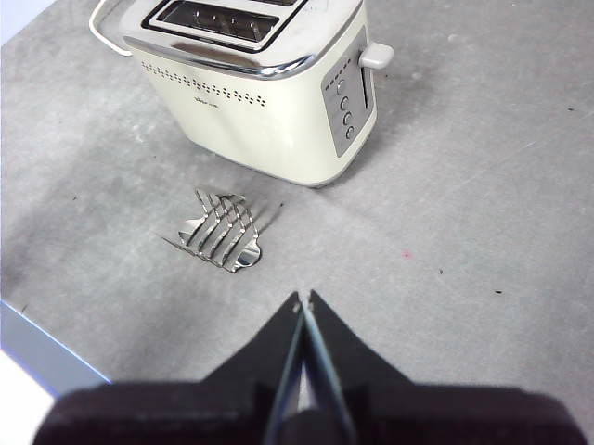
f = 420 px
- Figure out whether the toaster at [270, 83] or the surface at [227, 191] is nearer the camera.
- The toaster at [270, 83] is the nearer one.
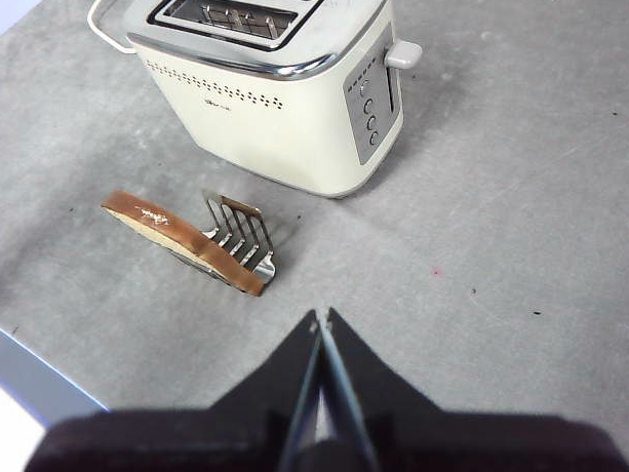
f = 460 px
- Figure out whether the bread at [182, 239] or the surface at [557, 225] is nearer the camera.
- The bread at [182, 239] is the nearer one.
